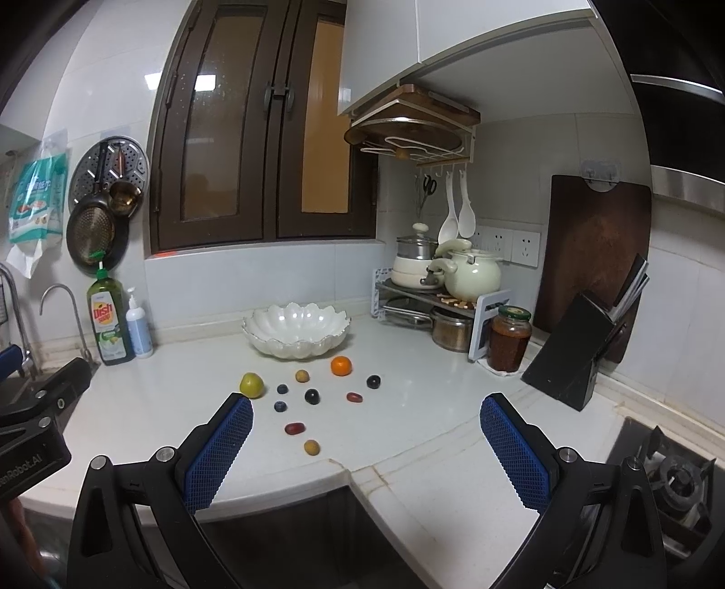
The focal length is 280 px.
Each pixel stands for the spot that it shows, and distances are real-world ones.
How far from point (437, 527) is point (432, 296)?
0.583 m

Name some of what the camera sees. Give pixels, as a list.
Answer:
- hob (670, 480)

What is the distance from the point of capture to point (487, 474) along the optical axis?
322mm

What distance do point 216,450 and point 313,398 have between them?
1.391 ft

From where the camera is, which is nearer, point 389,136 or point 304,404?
point 304,404

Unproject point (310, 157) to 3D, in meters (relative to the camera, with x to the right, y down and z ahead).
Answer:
(-0.184, -0.504, 0.804)

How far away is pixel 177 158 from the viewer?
0.590 m

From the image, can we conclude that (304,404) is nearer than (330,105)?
Yes

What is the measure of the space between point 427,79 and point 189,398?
2.759 feet

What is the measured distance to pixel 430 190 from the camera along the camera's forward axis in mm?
789

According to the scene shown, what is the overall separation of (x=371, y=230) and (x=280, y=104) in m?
0.561

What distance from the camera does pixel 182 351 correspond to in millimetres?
630

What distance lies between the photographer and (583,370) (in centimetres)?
41.6

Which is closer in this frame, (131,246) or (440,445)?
(440,445)

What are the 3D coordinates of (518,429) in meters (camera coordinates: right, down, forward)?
(0.052, 0.041, 0.080)

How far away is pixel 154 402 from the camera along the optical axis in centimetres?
41.6

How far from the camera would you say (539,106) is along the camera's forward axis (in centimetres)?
44.8

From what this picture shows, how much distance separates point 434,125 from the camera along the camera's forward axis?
51.8cm
